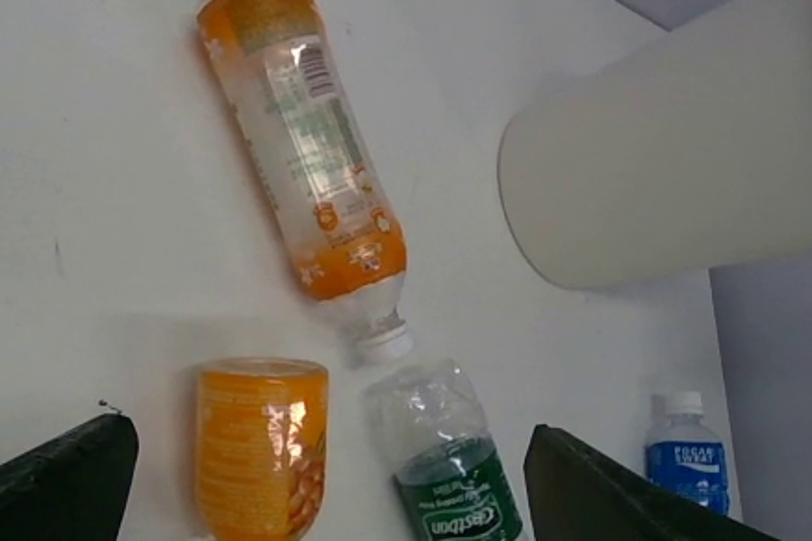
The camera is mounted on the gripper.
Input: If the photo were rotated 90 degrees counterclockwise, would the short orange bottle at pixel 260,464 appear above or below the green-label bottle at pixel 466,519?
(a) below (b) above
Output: a
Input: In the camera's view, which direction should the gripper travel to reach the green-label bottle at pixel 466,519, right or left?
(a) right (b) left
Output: a
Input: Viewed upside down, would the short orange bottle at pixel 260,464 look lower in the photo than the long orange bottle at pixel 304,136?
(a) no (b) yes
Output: a
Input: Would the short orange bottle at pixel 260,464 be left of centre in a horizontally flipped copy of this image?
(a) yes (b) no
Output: b
